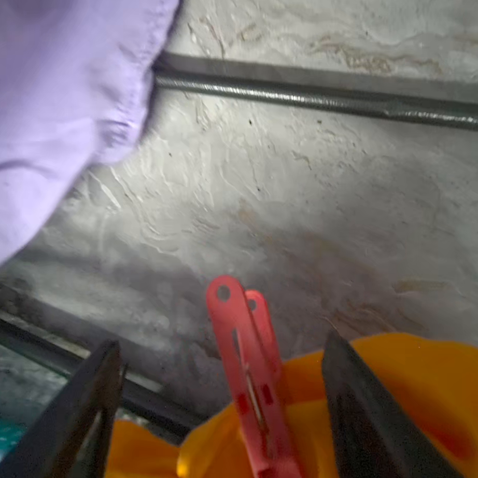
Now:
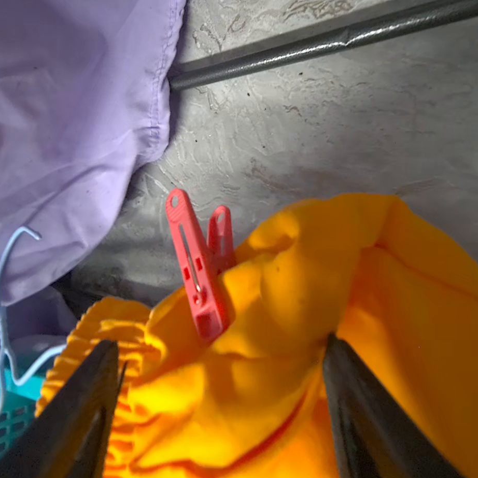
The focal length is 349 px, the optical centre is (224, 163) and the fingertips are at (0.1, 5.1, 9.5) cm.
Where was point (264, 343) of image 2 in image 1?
out of view
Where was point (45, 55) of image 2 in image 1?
out of view
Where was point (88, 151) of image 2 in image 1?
[17, 129]
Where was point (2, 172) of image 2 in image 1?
out of view
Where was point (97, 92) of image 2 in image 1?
[46, 54]
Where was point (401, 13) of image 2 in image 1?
[452, 104]
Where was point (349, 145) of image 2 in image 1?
[360, 219]
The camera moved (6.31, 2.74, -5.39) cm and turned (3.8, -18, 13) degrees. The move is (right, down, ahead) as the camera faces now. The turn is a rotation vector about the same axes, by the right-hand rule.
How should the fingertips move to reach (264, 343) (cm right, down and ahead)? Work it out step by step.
In image 1: out of view, so can't triangulate
Depth by eye ≈ 9.6 cm
Right of the camera ≈ 1.1 cm
Down from the camera ≈ 4.6 cm
Offset = (right, down, depth) - fingertips = (1.1, 4.6, 9.6) - (0.1, 5.1, 9.5) = (1.0, -0.5, 0.1) cm
Would the fingertips close on that exact spot? yes
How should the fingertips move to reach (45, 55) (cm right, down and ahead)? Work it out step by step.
In image 1: out of view, so can't triangulate
Depth by eye ≈ 24.7 cm
Right of the camera ≈ -12.7 cm
Down from the camera ≈ -7.1 cm
Offset = (right, down, depth) - fingertips = (-12.7, -7.1, 24.7) - (0.1, 5.1, 9.5) = (-12.8, -12.2, 15.2) cm
Would the fingertips close on that exact spot? no
